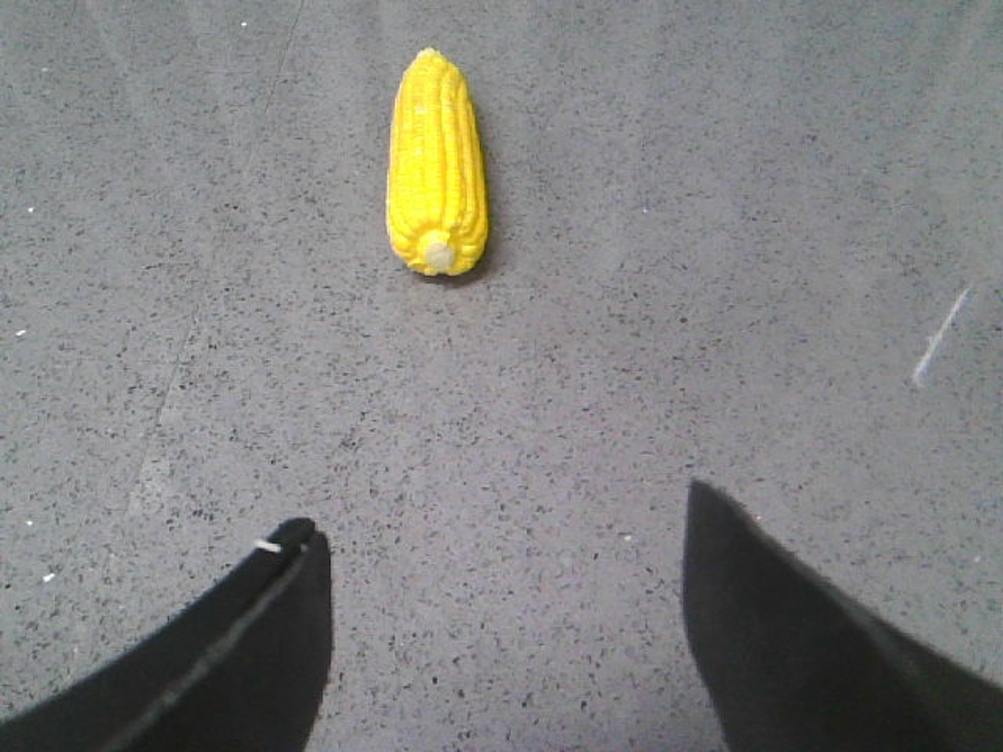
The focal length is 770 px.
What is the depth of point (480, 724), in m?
0.26
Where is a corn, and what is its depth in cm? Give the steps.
Location: (436, 162)
Edges: (389, 162), (485, 162)
Apparent span = 485 - 389 = 96 px
Physical span ≈ 5.0 cm
Depth = focal length · physical span / apparent span = 770 · 5.0 / 96 = 40.1 cm
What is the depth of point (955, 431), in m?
0.34
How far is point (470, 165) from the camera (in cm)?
38.8
